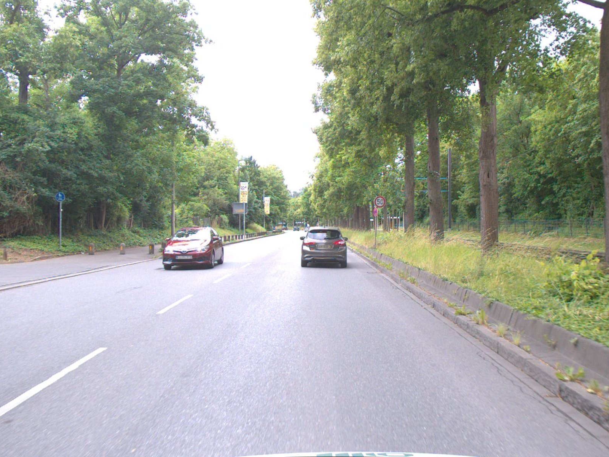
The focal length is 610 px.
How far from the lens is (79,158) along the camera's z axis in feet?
108

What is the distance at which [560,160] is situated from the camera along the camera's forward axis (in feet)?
145

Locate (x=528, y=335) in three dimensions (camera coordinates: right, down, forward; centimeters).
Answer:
(289, 132, 782)

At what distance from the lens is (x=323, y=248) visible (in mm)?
22743

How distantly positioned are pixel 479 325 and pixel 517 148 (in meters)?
49.0

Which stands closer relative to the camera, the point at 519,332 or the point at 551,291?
the point at 519,332

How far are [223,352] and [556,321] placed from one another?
13.4 ft

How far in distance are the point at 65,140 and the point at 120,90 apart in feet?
14.4

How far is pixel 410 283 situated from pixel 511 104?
209 inches

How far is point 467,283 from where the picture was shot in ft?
38.9

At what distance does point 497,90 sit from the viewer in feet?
48.8

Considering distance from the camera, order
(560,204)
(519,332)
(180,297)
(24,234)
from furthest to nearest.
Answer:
1. (560,204)
2. (24,234)
3. (180,297)
4. (519,332)

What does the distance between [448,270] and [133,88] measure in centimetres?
2506

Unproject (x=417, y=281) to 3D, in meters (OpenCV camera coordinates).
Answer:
(2.80, 1.24, 15.09)

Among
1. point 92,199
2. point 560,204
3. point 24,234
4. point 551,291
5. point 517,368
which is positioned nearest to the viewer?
point 517,368

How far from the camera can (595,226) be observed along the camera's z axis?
42.2 m

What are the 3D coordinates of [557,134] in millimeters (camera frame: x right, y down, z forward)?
(17039, -6064, 40700)

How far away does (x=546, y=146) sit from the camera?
145 ft

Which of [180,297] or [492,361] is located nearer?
[492,361]

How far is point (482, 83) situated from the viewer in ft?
58.0

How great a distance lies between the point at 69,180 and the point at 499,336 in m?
28.3

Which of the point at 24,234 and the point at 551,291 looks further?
the point at 24,234

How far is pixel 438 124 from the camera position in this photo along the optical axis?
2201cm
